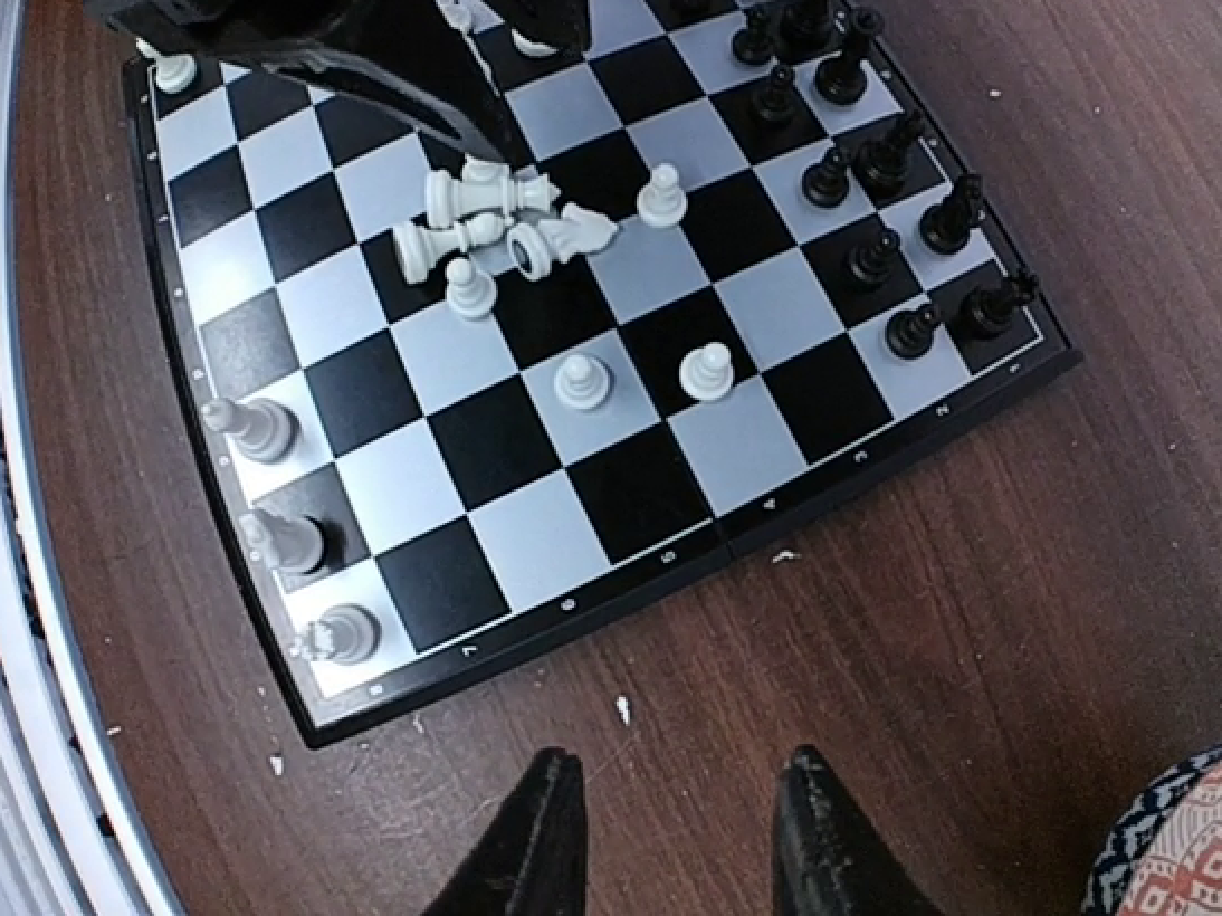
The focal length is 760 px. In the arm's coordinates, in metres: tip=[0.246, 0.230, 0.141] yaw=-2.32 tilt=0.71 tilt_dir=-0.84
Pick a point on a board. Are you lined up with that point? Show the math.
Board: pixel (499, 519)
Where the gripper would land if lowered vertically: (644, 679)
Gap right in the picture ≈ -0.042 m
Gap up in the picture ≈ 0.048 m
Picture right, in the arm's axes = (cos(yaw), sin(yaw)) = (cos(-2.32), sin(-2.32)) = (-0.681, -0.732)
Picture up, in the arm's axes = (-sin(yaw), cos(yaw)) = (0.732, -0.681)
Move = gap right * picture right + gap up * picture up = -0.042 * (-0.681, -0.732) + 0.048 * (0.732, -0.681) = (0.064, -0.002) m
Target = tip + move = (0.246, 0.230) + (0.064, -0.002) = (0.310, 0.228) m
Length of the move = sqrt(0.064^2 + (-0.002)^2) = 0.064 m
Lined up (within 0.02 m)? 0.064 >= 0.02, so no
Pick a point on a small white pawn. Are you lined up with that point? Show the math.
Small white pawn: pixel (707, 369)
Where the gripper would land if lowered vertically: (644, 679)
Gap right in the picture ≈ 0.019 m
Gap up in the picture ≈ 0.090 m
Picture right, in the arm's axes = (cos(yaw), sin(yaw)) = (cos(-2.32), sin(-2.32)) = (-0.681, -0.732)
Picture up, in the arm's axes = (-sin(yaw), cos(yaw)) = (0.732, -0.681)
Move = gap right * picture right + gap up * picture up = 0.019 * (-0.681, -0.732) + 0.090 * (0.732, -0.681) = (0.053, -0.075) m
Target = tip + move = (0.246, 0.230) + (0.053, -0.075) = (0.299, 0.155) m
Length of the move = sqrt(0.053^2 + (-0.075)^2) = 0.092 m
Lined up (within 0.02 m)? 0.092 >= 0.02, so no
